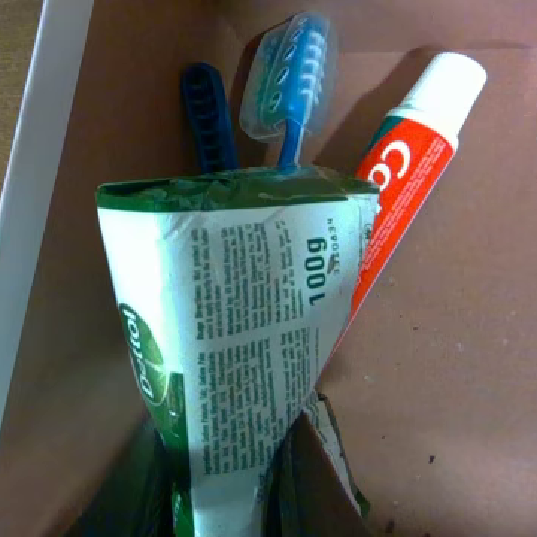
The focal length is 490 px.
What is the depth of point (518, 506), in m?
0.128
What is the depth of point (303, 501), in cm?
6.3
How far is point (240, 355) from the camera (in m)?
0.069
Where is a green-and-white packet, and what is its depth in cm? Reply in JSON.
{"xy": [236, 243], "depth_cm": 6.6}
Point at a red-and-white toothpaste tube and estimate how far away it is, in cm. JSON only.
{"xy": [412, 149], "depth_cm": 13.2}
